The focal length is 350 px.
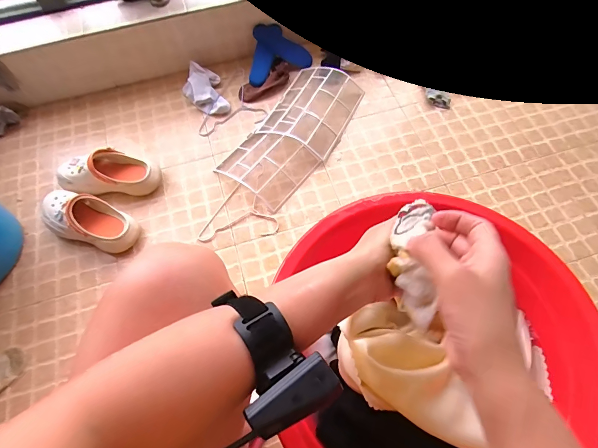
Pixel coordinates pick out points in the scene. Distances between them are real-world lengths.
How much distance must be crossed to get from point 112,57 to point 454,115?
107.1cm

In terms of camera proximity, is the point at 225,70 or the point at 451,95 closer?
the point at 451,95

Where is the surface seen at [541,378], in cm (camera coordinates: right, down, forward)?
(31.1, 19.7, 45.0)

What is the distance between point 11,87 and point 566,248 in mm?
1612

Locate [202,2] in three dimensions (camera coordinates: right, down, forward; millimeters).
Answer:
(-293, -673, 1070)

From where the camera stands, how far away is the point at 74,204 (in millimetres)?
896

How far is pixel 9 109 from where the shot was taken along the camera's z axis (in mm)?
1076

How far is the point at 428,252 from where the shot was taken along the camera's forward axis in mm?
260

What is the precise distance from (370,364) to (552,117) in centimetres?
109.7

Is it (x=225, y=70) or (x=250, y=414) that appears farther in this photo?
(x=225, y=70)

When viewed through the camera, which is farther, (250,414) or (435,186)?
(435,186)

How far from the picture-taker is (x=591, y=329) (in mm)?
396

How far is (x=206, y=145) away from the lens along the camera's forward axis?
1065mm

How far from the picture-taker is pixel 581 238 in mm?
910

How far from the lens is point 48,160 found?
1.062 meters

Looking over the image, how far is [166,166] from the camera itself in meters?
1.037

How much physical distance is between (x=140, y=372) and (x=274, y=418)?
0.326 ft

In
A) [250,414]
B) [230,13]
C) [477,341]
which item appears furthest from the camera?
[230,13]

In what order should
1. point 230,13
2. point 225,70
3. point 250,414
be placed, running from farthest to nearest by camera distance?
1. point 225,70
2. point 230,13
3. point 250,414

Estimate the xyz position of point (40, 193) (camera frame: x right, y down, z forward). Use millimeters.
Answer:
(-744, -87, 1010)

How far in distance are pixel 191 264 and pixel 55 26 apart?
116.0 cm

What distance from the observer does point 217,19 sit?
110.9 centimetres

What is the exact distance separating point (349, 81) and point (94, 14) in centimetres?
80.1
